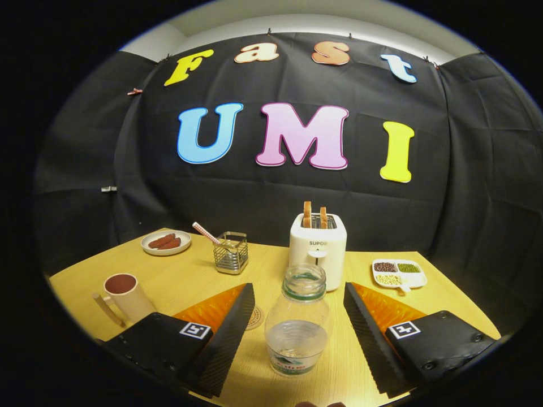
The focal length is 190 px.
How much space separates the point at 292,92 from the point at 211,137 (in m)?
0.397

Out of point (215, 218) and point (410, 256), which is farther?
point (215, 218)

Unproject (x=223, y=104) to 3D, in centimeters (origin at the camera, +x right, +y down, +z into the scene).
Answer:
(-23.2, -50.1, 70.0)

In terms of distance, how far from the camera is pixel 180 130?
750mm

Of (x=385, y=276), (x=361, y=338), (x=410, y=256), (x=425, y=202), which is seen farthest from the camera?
(x=425, y=202)

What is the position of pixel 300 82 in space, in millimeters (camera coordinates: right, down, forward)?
(96, -601, 628)

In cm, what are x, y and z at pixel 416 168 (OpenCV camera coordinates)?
(59.2, -18.1, 58.6)

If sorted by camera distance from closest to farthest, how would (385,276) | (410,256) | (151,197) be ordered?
1. (385,276)
2. (410,256)
3. (151,197)

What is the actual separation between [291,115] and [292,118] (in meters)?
0.022

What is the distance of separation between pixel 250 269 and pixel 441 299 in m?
0.516

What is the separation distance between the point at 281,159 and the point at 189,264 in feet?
1.713

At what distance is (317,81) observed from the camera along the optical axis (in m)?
0.615

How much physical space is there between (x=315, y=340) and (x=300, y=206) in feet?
1.930

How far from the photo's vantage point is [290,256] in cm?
38.9

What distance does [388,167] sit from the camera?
24.08 inches

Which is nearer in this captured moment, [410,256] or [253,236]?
[410,256]

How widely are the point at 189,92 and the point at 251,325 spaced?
111.0 centimetres

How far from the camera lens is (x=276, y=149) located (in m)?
0.675

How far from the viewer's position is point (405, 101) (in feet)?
1.796

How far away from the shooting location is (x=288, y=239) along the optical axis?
0.710 m

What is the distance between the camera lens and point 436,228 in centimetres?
59.8

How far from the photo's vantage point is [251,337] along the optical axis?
227mm

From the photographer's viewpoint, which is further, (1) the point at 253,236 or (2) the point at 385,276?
(1) the point at 253,236
